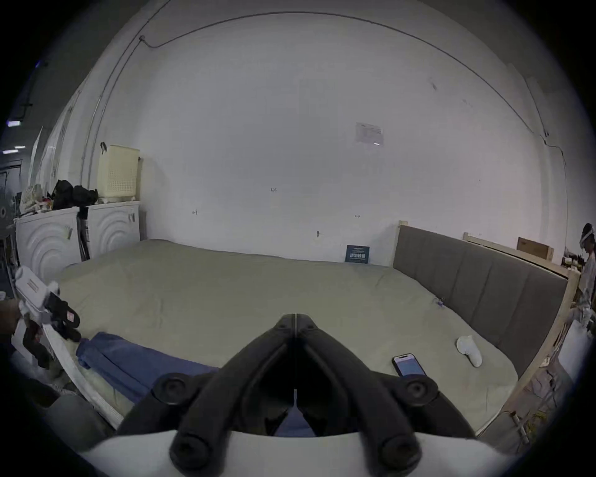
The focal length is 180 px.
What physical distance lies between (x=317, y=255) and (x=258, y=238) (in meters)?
0.444

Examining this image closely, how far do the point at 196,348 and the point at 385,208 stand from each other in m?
1.337

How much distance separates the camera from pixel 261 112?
3.591 feet

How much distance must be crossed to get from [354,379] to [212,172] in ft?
4.724

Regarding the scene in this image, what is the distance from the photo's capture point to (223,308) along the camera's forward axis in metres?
0.542

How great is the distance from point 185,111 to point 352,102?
1.432 m

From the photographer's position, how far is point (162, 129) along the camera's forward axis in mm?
1117

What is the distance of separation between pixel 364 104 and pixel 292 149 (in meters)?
0.704

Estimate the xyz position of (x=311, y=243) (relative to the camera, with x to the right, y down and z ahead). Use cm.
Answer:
(9.3, 3.6, 125.9)

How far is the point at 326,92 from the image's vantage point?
41.12 inches

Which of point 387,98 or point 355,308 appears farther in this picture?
point 387,98

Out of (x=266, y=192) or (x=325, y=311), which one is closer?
(x=325, y=311)

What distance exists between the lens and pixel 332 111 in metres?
1.076

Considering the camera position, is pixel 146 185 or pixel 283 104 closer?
pixel 283 104

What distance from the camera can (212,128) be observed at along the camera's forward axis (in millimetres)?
1122

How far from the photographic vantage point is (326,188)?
1.187 meters

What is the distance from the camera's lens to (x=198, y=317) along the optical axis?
464mm

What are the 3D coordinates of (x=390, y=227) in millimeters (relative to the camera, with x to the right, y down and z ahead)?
(692, -86, 1214)

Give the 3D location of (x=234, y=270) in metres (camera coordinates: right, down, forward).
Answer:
(-0.335, 0.169, 0.881)

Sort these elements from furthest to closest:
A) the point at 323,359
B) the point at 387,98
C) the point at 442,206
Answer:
the point at 442,206, the point at 387,98, the point at 323,359

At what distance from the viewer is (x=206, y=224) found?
1.262m

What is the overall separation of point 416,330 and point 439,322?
0.389ft

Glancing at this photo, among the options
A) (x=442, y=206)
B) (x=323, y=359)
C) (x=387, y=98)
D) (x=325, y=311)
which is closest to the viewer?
(x=323, y=359)
